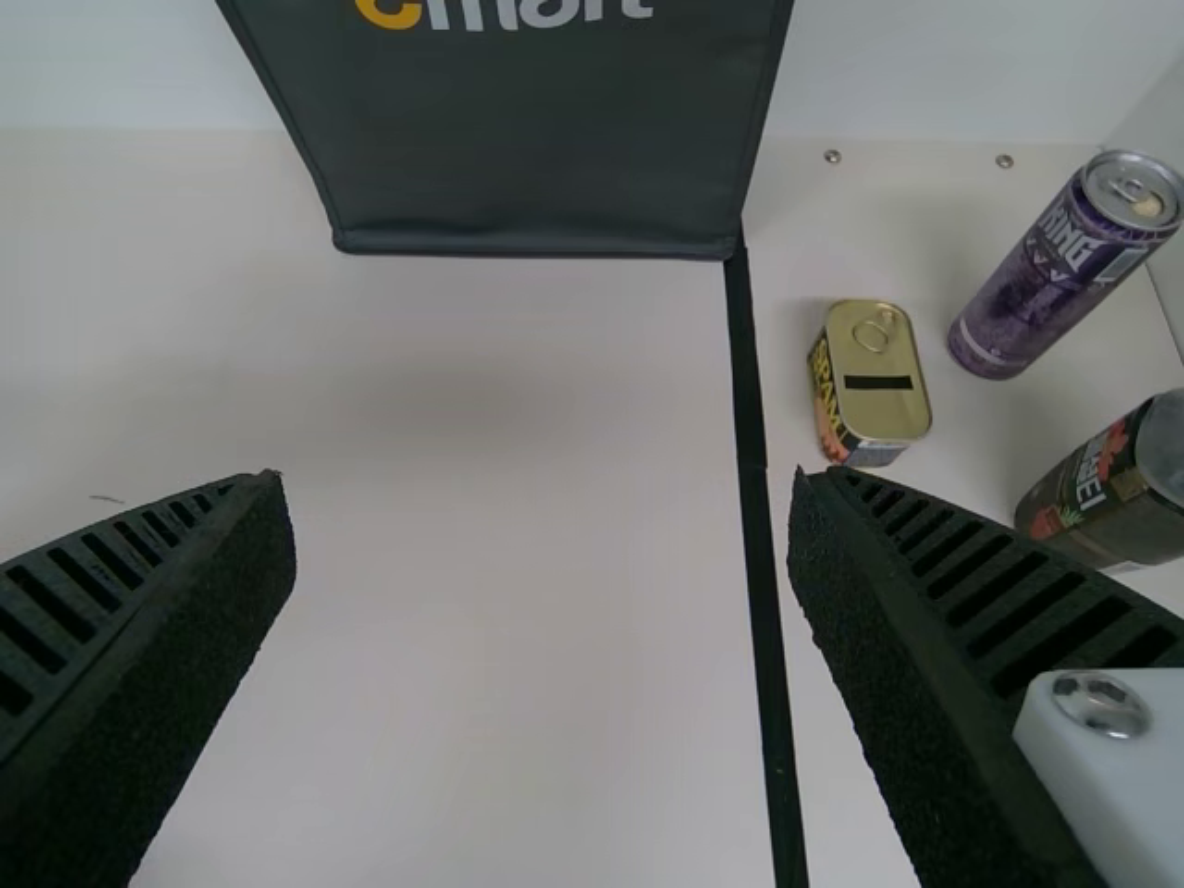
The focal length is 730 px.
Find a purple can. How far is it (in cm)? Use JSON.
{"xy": [1116, 211], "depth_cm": 37.2}
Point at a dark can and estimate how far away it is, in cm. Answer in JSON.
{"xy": [1107, 507], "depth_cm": 37.0}
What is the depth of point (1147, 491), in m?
0.346
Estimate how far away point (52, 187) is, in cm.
55.8
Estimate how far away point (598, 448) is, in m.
0.475
